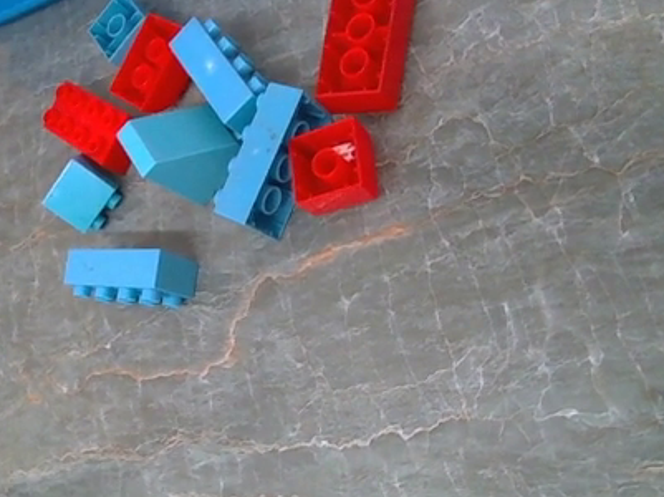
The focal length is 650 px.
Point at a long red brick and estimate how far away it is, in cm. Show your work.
Pixel: (365, 30)
Edge pixels: (327, 25), (407, 38)
Size in pixels = sqrt((407 - 327)^2 + (38 - 25)^2) = 81 px
Real size ≈ 3.6 cm
Distance from the camera = focal length * real size / size in pixels = 650 * 3.6 / 81 = 28.9 cm
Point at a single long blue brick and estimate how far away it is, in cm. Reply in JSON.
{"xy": [131, 272], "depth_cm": 31.6}
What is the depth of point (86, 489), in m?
0.351
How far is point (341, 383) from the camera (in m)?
0.282
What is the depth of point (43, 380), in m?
0.382
